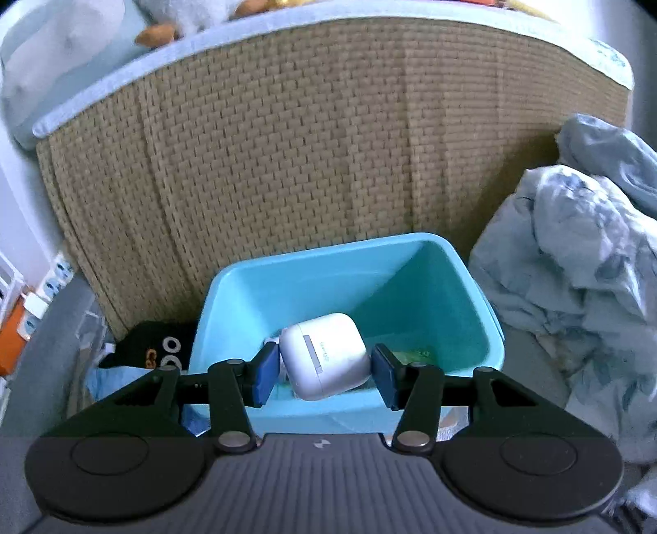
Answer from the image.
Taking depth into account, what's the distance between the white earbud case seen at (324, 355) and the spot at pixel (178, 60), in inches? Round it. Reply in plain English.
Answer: 15 inches
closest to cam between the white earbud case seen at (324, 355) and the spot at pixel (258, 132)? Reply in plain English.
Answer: the white earbud case seen at (324, 355)
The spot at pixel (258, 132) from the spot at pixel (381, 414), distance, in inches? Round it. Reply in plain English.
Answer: About 13 inches, straight-line.
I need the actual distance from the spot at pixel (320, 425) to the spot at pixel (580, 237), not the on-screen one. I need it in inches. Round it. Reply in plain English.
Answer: Roughly 13 inches.
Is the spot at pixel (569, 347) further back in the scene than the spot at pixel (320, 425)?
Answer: Yep.
